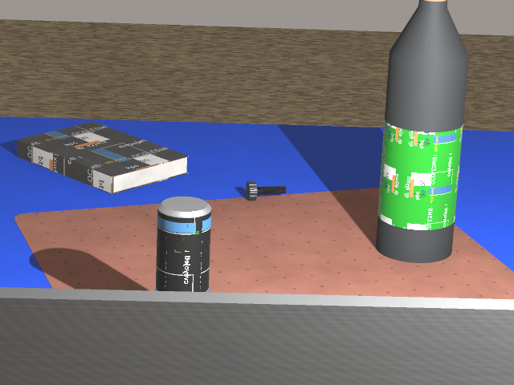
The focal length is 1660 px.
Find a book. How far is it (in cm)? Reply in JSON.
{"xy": [102, 157], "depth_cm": 210.9}
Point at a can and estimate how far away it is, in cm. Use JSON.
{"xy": [183, 245], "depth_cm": 161.8}
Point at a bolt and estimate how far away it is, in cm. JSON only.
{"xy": [262, 190], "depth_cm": 204.6}
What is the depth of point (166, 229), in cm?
161.9
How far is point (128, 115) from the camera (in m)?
5.275
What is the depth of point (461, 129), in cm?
185.1
